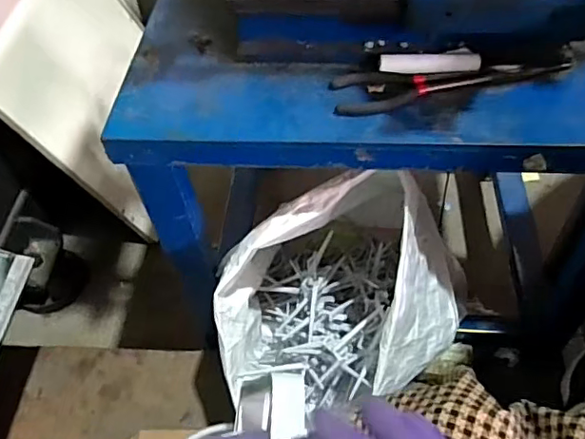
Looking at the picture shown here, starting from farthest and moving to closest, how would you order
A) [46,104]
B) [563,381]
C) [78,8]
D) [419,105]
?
[78,8]
[46,104]
[563,381]
[419,105]

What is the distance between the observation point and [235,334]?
72.9cm

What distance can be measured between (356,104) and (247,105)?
0.404 feet

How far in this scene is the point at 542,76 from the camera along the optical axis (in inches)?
24.61

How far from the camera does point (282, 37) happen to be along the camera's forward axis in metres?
0.667

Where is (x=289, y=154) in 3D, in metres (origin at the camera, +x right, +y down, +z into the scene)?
(-0.002, -0.071, 0.600)

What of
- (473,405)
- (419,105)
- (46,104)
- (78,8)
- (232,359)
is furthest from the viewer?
(78,8)

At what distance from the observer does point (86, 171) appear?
116.7cm

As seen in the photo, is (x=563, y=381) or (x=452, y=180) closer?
(x=563, y=381)

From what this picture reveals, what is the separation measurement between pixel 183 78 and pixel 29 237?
0.753m

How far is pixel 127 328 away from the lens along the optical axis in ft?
3.919

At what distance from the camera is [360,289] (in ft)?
2.817

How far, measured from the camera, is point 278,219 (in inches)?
27.50

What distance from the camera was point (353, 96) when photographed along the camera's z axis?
61.6 centimetres

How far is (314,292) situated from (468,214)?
686 mm

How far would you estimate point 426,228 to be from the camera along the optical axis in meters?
0.775

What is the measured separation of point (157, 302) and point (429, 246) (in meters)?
0.645

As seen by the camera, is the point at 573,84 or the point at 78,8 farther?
the point at 78,8

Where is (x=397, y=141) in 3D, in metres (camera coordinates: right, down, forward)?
(0.111, -0.083, 0.577)

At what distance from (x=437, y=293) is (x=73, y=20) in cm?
98.7

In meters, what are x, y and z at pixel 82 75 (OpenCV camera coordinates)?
(-0.448, -0.309, 1.212)

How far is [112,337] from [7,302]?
0.409 metres

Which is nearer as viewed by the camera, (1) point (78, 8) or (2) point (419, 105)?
(2) point (419, 105)
